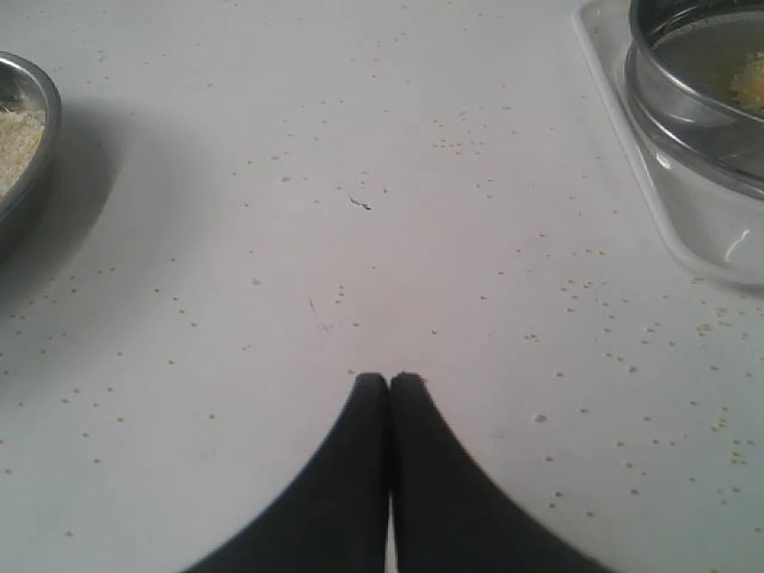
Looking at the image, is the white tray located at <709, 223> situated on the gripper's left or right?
Going by the photo, right.

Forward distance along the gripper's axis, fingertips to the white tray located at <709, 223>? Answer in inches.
The white tray located at <709, 223> is 7.3 in ahead.

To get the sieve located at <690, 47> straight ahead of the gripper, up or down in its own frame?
To aim directly at the sieve located at <690, 47>, the end effector must shift, in its own frame, up.

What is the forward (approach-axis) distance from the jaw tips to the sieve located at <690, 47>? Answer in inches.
12.4 in.

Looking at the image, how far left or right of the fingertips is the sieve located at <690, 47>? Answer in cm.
Looks like 20.3 cm to the right.

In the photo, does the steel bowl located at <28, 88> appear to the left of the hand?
yes

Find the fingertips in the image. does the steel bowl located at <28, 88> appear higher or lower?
In the image, the steel bowl located at <28, 88> appears higher than the fingertips.

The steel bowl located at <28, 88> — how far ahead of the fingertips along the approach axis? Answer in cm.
About 27.7 cm.

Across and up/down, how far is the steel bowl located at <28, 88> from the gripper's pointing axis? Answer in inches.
Aligning the claw with the steel bowl located at <28, 88> in the gripper's frame takes 8.6 in to the left and 1.7 in up.

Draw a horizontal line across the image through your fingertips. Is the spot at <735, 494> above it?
No.

